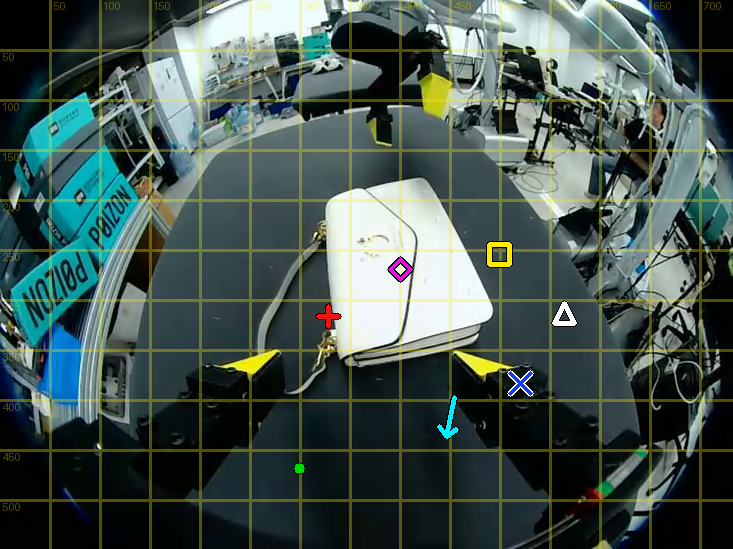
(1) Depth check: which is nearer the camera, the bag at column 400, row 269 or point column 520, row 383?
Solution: Point column 520, row 383.
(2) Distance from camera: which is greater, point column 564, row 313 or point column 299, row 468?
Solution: Point column 564, row 313.
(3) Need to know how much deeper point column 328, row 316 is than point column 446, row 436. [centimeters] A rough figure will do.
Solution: 9 centimeters.
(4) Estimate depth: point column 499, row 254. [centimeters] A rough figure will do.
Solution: 29 centimeters.
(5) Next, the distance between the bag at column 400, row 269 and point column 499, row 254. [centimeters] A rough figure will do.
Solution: 16 centimeters.
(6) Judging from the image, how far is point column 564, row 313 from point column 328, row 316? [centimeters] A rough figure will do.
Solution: 29 centimeters.
